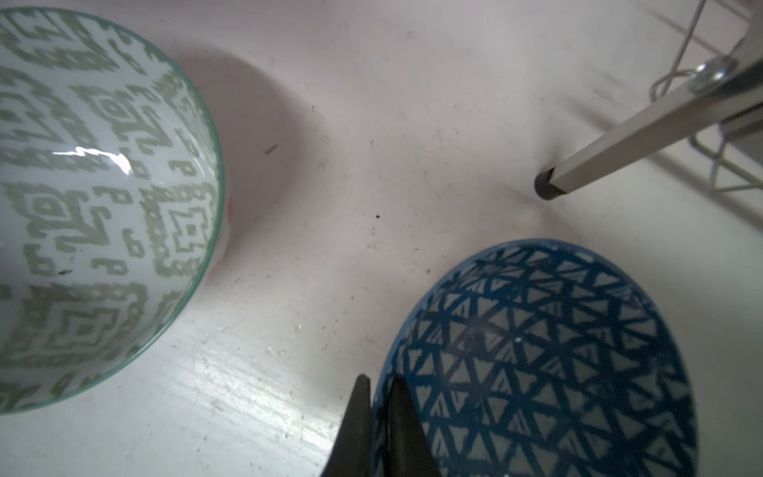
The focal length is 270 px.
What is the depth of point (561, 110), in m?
0.165
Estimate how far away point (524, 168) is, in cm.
15.8
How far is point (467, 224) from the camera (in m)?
0.151
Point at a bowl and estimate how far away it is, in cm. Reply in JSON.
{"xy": [115, 217], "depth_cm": 12.7}
